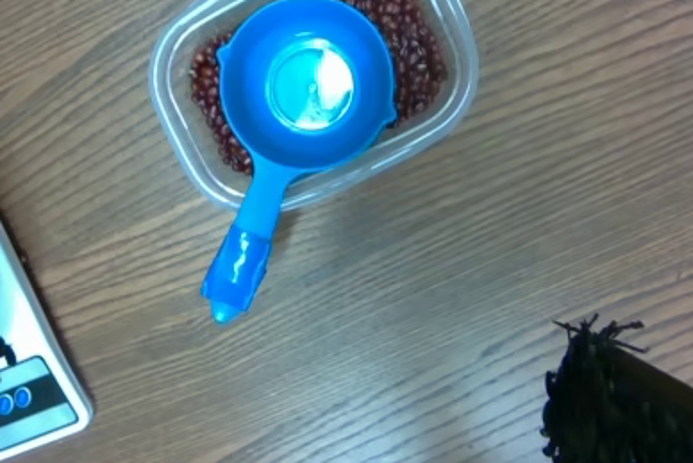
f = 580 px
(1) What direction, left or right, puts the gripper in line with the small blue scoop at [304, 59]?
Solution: Going by the photo, right.
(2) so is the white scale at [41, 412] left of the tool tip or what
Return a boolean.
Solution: True
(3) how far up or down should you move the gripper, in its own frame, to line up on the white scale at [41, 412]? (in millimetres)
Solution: The gripper should go 251mm down.
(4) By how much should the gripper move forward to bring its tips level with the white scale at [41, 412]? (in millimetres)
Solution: The white scale at [41, 412] is 206mm ahead.
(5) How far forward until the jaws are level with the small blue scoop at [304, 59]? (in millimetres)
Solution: 235mm in the pointing direction.
